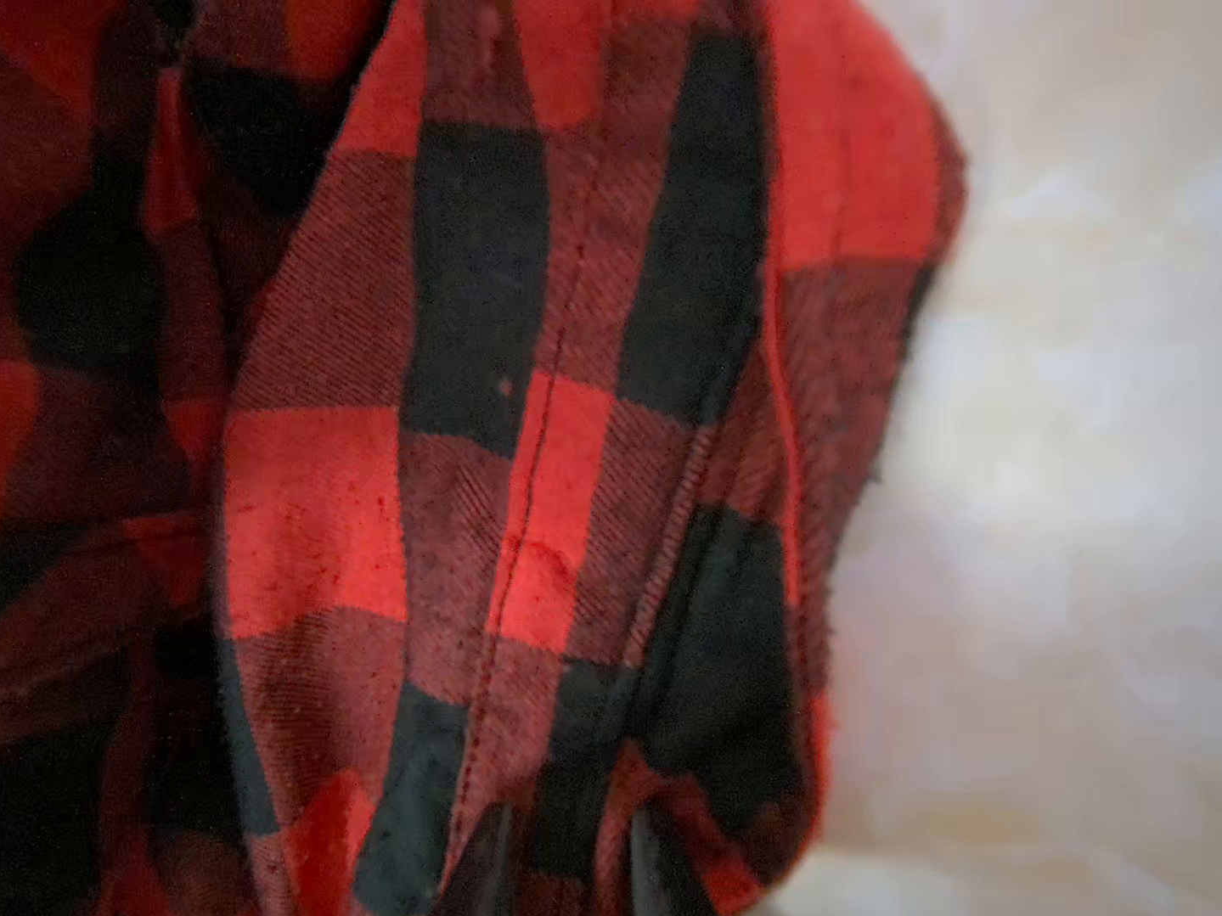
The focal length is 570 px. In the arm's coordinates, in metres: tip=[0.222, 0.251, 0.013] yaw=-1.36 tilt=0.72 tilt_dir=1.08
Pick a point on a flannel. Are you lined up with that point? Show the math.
Flannel: at (330, 358)
Where the gripper would land if lowered straight down: (565, 835)
Offset right in the picture ≈ -0.035 m
Offset up in the picture ≈ 0.074 m
Picture right, in the arm's axes = (cos(yaw), sin(yaw)) = (cos(-1.36), sin(-1.36)) = (0.209, -0.978)
Picture up, in the arm's axes = (-sin(yaw), cos(yaw)) = (0.978, 0.209)
Move = offset right × picture right + offset up × picture up = -0.035 × (0.209, -0.978) + 0.074 × (0.978, 0.209) = (0.065, 0.050) m
Target = tip + move = (0.222, 0.251) + (0.065, 0.050) = (0.287, 0.301) m
Distance to move = √(0.065² + 0.050²) = 0.082 m
Lined up (within 0.02 m)? 0.082 ≥ 0.02, so no
